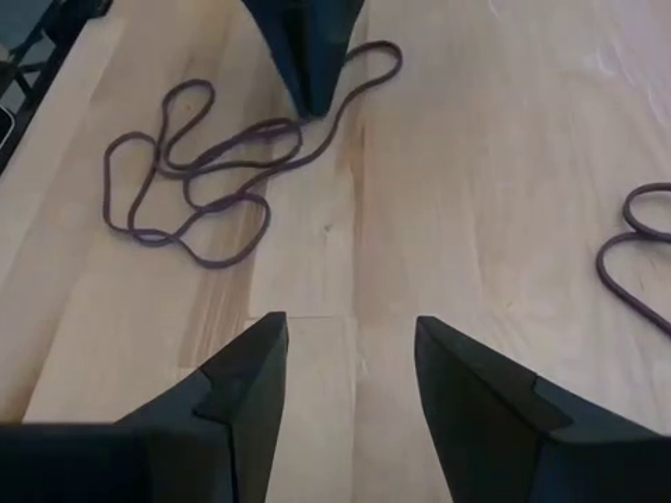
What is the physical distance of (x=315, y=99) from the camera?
0.755ft

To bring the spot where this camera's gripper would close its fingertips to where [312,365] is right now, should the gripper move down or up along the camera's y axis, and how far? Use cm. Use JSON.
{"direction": "down", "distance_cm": 2.4}

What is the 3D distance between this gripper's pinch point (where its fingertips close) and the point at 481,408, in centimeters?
4.0

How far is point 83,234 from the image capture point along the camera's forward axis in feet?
0.758

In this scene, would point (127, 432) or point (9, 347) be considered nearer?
point (127, 432)

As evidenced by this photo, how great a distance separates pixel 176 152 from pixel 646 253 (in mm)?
224

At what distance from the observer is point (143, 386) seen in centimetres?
17.9

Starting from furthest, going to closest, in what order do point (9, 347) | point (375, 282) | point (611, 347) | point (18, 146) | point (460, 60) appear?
point (18, 146), point (460, 60), point (9, 347), point (375, 282), point (611, 347)

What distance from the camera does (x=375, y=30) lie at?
0.268 metres

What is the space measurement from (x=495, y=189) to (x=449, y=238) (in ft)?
0.100

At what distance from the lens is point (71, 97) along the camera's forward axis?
302mm

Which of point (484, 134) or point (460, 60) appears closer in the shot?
point (484, 134)

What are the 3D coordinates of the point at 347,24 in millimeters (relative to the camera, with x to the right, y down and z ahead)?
(5, -106, 212)

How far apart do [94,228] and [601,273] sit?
0.233 m

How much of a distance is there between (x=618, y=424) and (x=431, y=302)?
112 mm

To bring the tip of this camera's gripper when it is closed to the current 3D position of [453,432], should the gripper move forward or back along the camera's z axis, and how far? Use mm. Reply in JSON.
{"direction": "back", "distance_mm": 25}

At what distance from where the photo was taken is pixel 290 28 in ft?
0.694

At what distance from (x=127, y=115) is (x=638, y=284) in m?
0.280

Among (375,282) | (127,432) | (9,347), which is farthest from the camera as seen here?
(9,347)

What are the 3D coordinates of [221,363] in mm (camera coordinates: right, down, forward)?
(-19, 19, 75)

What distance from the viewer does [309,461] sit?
0.501ft

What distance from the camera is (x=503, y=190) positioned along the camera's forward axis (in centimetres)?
19.3

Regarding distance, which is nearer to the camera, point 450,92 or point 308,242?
point 308,242

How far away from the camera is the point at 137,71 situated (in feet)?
0.989

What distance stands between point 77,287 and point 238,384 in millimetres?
183

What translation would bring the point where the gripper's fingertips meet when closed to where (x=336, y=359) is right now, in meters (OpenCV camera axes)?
(-0.005, 0.021, 0.060)

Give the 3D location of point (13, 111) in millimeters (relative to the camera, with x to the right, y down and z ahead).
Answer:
(-211, -92, 284)
